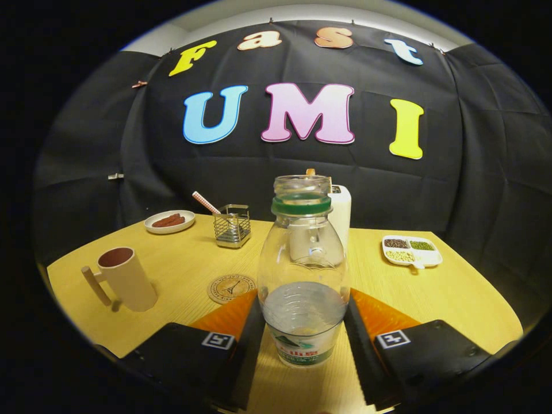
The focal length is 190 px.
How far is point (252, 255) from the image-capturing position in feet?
1.405

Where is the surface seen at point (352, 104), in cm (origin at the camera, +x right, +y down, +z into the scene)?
(26.7, -45.1, 57.2)

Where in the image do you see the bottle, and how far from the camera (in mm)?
(303, 270), 94 mm

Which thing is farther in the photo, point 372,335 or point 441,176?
point 441,176

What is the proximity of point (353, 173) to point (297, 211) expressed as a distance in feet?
2.024

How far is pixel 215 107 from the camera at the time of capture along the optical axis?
695 mm

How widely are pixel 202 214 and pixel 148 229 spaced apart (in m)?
0.316

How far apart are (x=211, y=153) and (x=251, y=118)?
23.4 cm

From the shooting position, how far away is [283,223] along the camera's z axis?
10.1 cm

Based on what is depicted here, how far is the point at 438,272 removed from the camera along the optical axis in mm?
278

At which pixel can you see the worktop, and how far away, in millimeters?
(450, 287), 214 millimeters

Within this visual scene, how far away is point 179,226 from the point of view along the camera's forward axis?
574 mm

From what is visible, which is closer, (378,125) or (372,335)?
(372,335)

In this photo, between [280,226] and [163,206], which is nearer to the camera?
[280,226]

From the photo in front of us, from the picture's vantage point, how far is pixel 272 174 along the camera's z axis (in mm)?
699

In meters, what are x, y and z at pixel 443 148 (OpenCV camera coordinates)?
(0.667, -0.297, 0.508)

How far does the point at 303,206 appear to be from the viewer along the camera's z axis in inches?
3.69

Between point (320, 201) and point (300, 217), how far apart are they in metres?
0.014

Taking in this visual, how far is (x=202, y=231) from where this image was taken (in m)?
0.587
